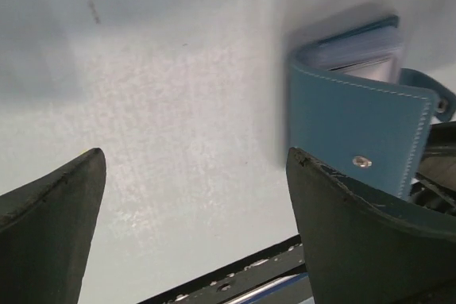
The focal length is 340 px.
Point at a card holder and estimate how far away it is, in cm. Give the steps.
Position in the image: (359, 117)
Edges: (288, 80), (425, 142)
Apparent span = √((425 - 288)² + (142 - 80)²) = 150 px
Physical span ≈ 7.5 cm
Distance from the camera = focal length · physical span / apparent span = 340 · 7.5 / 150 = 17.0 cm
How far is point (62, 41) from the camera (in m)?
0.146
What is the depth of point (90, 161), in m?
0.127
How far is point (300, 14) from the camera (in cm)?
18.6
